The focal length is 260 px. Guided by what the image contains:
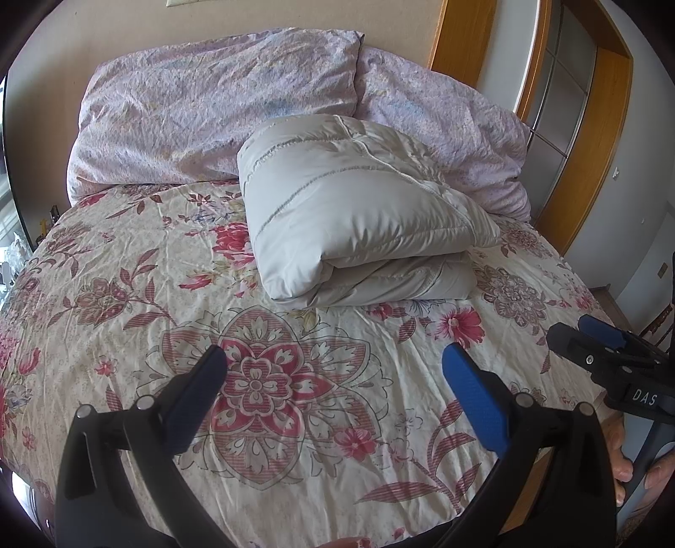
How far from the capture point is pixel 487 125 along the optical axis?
0.472 metres

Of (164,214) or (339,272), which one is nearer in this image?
(339,272)

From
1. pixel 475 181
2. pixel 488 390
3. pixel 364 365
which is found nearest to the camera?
pixel 488 390

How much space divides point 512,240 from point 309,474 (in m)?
0.580

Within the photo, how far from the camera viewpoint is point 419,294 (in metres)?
0.266

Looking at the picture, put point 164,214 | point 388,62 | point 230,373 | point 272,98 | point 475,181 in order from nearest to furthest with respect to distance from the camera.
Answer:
1. point 230,373
2. point 164,214
3. point 272,98
4. point 388,62
5. point 475,181

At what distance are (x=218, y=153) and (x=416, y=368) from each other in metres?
0.436

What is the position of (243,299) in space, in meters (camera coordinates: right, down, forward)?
(-0.090, 0.023, 0.240)

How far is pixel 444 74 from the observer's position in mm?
485

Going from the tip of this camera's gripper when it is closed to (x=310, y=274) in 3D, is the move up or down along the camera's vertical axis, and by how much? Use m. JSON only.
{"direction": "up", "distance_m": 0.035}

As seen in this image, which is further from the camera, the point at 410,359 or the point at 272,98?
the point at 272,98

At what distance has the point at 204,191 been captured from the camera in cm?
37.8

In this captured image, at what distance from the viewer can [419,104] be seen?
1.409 feet

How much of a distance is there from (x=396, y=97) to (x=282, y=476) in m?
0.591

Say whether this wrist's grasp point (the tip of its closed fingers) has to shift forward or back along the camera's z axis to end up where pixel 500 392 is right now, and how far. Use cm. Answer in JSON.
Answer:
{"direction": "back", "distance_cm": 6.0}

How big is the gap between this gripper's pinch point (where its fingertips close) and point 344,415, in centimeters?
8.3

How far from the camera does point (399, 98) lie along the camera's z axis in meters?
0.421

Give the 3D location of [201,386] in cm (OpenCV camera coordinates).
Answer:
(-5.1, 4.2, 8.2)

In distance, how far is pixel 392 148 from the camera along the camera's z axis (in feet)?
1.083

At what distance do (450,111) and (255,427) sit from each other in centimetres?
63.4

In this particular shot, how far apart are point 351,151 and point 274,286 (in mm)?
188

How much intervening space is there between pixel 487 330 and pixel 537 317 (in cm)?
13.6

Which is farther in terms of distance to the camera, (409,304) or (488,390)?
(409,304)

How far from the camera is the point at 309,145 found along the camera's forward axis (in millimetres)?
267

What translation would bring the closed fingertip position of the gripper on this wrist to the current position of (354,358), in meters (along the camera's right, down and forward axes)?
(0.016, 0.037, 0.084)

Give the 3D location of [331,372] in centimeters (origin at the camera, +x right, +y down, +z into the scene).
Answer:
(-0.4, 8.0, 20.2)

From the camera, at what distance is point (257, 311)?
0.768ft
